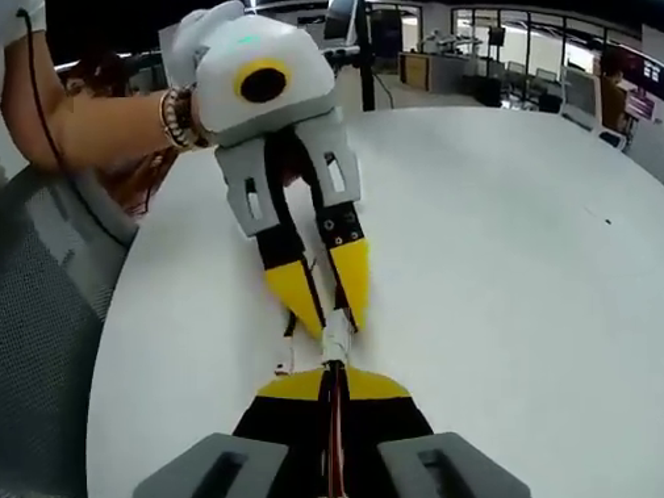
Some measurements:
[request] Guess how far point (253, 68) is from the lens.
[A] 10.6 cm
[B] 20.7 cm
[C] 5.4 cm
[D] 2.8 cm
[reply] [A]
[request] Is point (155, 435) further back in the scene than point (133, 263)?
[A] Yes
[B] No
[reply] [B]
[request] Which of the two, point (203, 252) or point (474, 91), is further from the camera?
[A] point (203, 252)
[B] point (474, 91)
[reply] [B]
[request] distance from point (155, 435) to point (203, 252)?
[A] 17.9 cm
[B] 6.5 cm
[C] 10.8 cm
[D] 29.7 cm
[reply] [A]
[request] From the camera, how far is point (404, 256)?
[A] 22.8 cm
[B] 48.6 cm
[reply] [A]
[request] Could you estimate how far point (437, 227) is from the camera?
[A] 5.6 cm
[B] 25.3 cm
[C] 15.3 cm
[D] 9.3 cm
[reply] [B]
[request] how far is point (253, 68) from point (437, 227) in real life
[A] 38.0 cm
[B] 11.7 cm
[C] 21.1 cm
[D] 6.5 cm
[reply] [C]
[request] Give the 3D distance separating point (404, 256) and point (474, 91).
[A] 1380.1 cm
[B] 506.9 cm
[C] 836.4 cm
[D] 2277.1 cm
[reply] [B]
